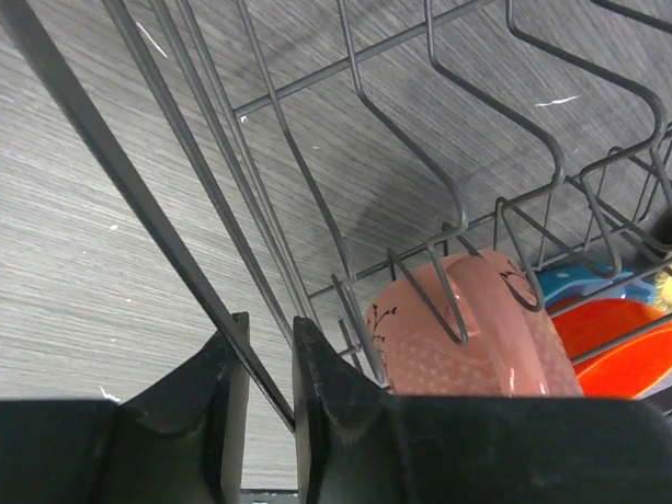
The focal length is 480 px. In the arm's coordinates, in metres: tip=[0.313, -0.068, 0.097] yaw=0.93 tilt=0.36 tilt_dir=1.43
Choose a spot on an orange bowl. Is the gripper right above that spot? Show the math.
Orange bowl: pixel (619, 373)
Spot straight below the gripper: (209, 191)
Gap right in the image ≈ 0.272 m
Gap up in the image ≈ -0.166 m
Image right, in the arm's axes = (cos(yaw), sin(yaw)) = (cos(0.93), sin(0.93)) = (0.598, 0.802)
Image up, in the arm's axes = (-sin(yaw), cos(yaw)) = (-0.802, 0.598)
Move = gap right · image right + gap up · image up = 0.272 · (0.598, 0.802) + (-0.166) · (-0.802, 0.598) = (0.296, 0.119) m
Goal = tip + move = (0.313, -0.068) + (0.296, 0.119) = (0.609, 0.051) m
Distance to move = √(0.296² + 0.119²) = 0.319 m
Lined up (within 0.02 m)? 0.319 ≥ 0.02, so no
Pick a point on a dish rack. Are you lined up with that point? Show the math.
Dish rack: pixel (626, 221)
Spot straight below the gripper: (209, 191)
Gap right in the image ≈ 0.261 m
Gap up in the image ≈ -0.060 m
Image right, in the arm's axes = (cos(yaw), sin(yaw)) = (cos(0.93), sin(0.93)) = (0.598, 0.802)
Image up, in the arm's axes = (-sin(yaw), cos(yaw)) = (-0.802, 0.598)
Move = gap right · image right + gap up · image up = 0.261 · (0.598, 0.802) + (-0.060) · (-0.802, 0.598) = (0.204, 0.173) m
Goal = tip + move = (0.313, -0.068) + (0.204, 0.173) = (0.517, 0.105) m
Distance to move = √(0.204² + 0.173²) = 0.267 m
Lined up (within 0.02 m)? 0.267 ≥ 0.02, so no
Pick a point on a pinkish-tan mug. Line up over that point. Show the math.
Pinkish-tan mug: pixel (510, 362)
Spot straight below the gripper: (209, 191)
Gap right in the image ≈ 0.096 m
Gap up in the image ≈ -0.039 m
Image right, in the arm's axes = (cos(yaw), sin(yaw)) = (cos(0.93), sin(0.93)) = (0.598, 0.802)
Image up, in the arm's axes = (-sin(yaw), cos(yaw)) = (-0.802, 0.598)
Move = gap right · image right + gap up · image up = 0.096 · (0.598, 0.802) + (-0.039) · (-0.802, 0.598) = (0.089, 0.054) m
Goal = tip + move = (0.313, -0.068) + (0.089, 0.054) = (0.402, -0.014) m
Distance to move = √(0.089² + 0.054²) = 0.104 m
Lined up before the move (within 0.02 m)? 0.104 ≥ 0.02, so no
